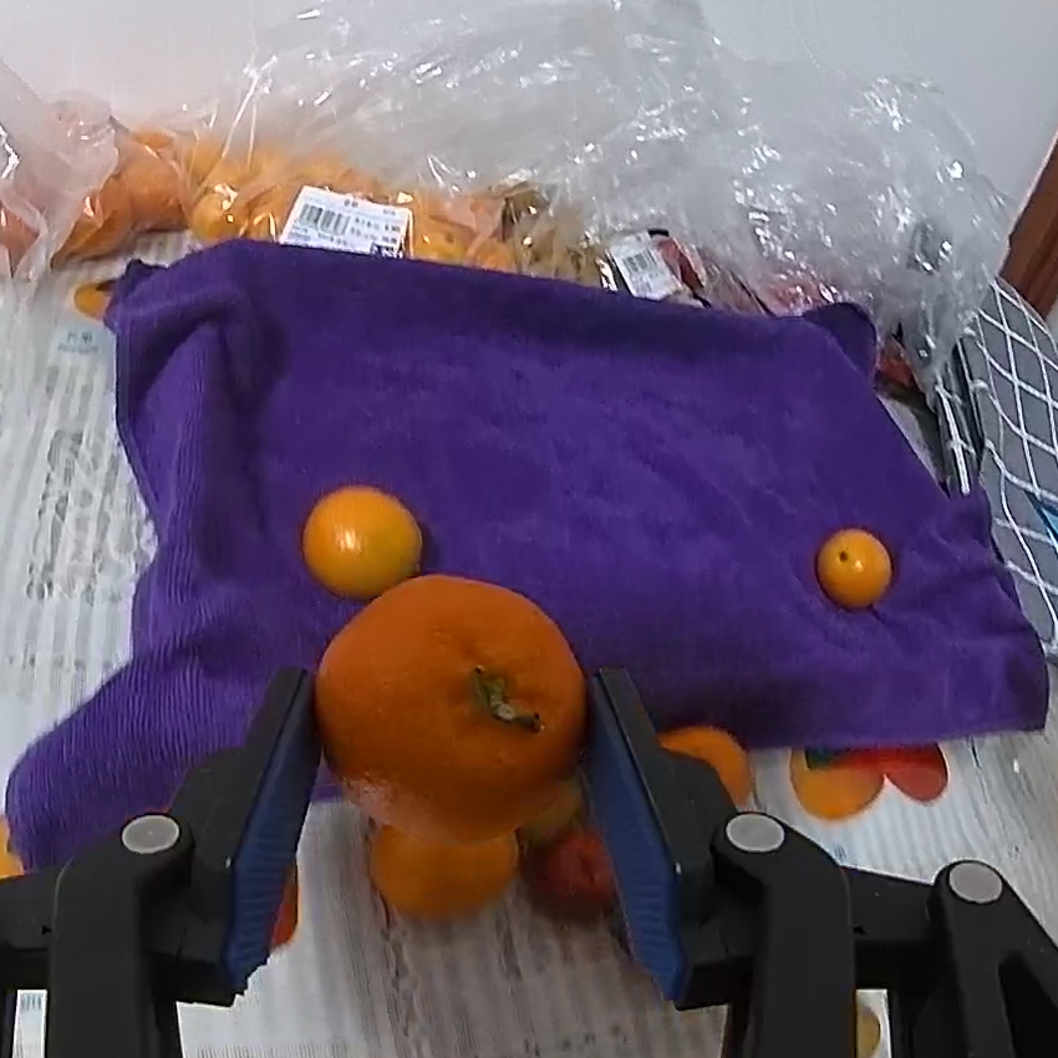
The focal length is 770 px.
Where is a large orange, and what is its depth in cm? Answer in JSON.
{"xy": [451, 695], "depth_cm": 10.0}
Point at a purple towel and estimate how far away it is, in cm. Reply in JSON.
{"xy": [651, 469], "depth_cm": 31.5}
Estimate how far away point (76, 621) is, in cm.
20.5
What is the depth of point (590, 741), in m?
0.104
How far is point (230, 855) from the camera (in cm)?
6.9
